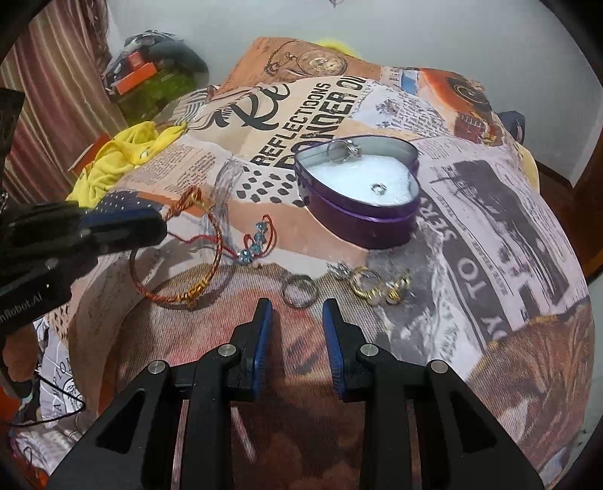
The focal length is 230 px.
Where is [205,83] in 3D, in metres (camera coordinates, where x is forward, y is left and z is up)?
(1.355, 0.680, 1.267)

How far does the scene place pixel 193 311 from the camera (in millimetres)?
125

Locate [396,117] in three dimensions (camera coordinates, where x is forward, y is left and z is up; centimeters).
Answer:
(25.4, -13.8, 17.8)

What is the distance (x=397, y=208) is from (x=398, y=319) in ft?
0.204

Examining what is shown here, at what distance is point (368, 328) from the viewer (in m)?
0.118

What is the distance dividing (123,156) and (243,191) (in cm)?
51.2

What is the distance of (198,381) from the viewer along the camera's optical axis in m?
0.060

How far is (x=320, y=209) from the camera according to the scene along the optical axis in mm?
158

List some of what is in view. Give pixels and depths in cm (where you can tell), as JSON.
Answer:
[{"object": "large stone-set ring", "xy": [344, 149]}, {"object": "small ring", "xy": [378, 187]}, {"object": "printed bedspread", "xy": [489, 234], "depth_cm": 13.1}]

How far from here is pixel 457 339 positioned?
0.321 feet

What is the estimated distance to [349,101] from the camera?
0.894 feet

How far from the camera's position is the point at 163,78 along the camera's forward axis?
104.7 centimetres

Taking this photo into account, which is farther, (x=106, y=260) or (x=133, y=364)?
(x=106, y=260)

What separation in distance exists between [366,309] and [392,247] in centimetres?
4.5

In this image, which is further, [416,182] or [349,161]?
[349,161]

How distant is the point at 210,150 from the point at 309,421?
244mm

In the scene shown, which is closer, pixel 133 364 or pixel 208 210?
pixel 133 364

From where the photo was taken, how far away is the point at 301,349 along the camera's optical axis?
0.369ft
